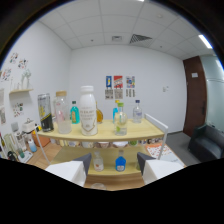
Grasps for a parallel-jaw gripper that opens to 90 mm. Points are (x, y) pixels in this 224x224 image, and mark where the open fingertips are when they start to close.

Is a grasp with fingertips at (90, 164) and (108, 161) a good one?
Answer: No

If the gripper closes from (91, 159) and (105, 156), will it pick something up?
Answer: Yes

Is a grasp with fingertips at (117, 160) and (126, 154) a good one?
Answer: Yes

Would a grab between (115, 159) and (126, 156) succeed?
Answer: Yes

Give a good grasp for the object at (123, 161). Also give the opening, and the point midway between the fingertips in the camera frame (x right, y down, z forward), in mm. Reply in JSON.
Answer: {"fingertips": [[114, 158], [127, 156]], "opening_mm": 49, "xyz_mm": [32, 165, 290]}

